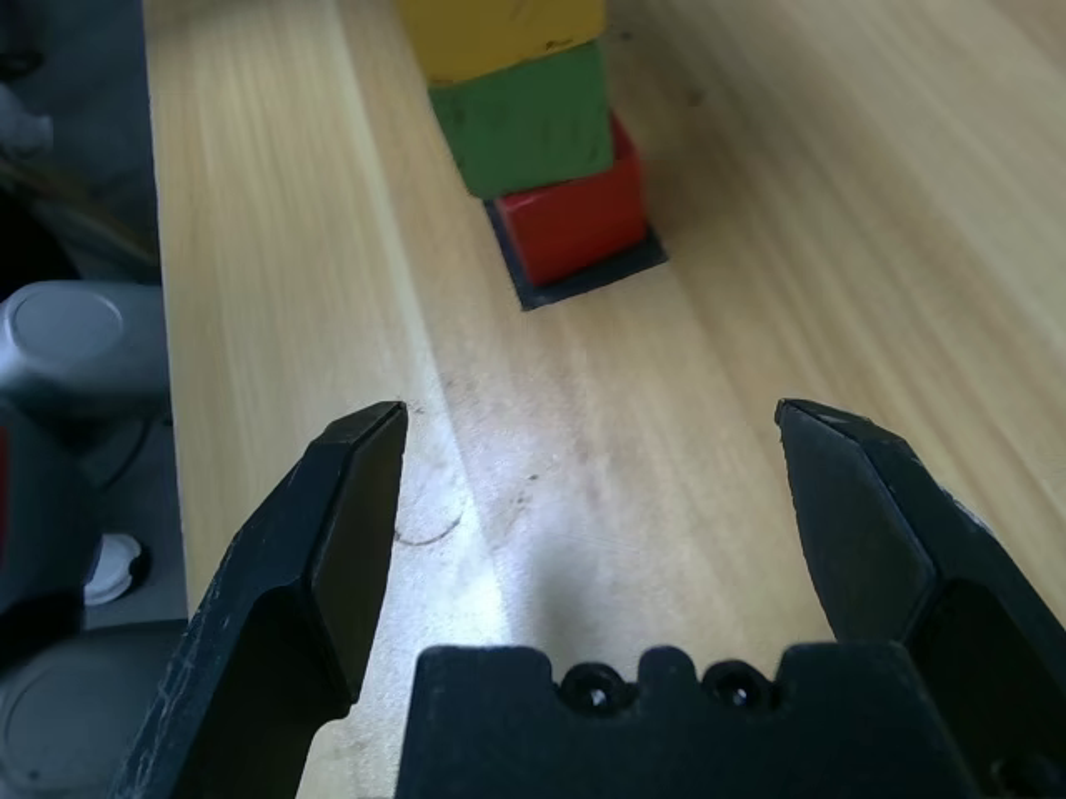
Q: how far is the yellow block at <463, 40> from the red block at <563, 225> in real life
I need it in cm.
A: about 6.4cm
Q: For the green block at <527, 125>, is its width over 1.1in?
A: yes
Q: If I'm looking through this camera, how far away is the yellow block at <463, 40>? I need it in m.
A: about 0.134m
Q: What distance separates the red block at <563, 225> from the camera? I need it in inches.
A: about 7.4in
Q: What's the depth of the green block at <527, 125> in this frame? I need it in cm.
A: about 15.5cm
